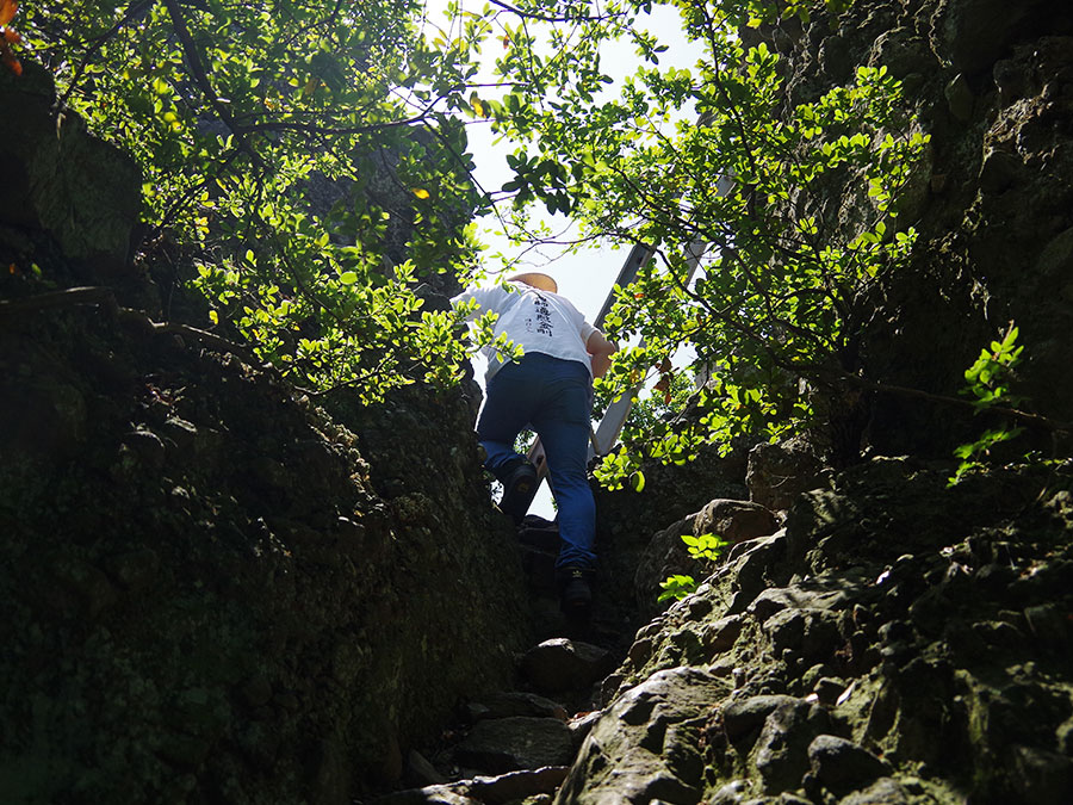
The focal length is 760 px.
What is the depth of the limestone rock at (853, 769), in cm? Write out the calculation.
Edge pixels: (810, 743), (871, 784)
Actual size ~ 14.5 cm
Size in the image = sqrt((871 - 810)**2 + (784 - 743)**2) = 73 px
Distance from the camera = focal length * actual size / size in the image = 760 * 14.5 / 73 = 151.0 cm
